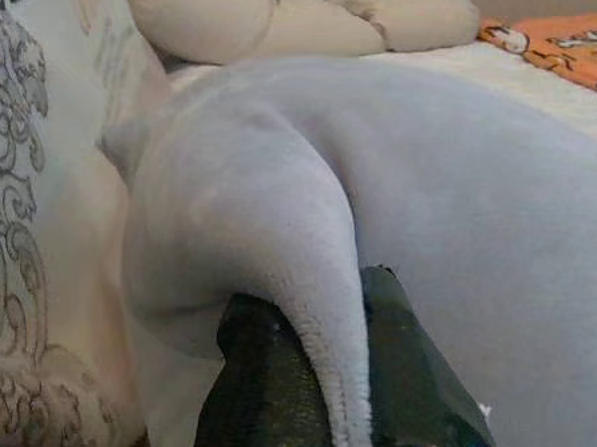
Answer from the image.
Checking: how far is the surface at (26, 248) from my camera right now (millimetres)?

It's roughly 232 millimetres from the lens.

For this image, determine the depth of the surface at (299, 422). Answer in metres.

0.058 metres from the camera.

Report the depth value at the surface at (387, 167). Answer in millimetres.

118 millimetres, roughly.

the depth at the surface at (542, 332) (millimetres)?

It's 99 millimetres away.

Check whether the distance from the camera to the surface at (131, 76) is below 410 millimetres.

Nope.

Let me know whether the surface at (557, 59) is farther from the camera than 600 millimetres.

Yep.

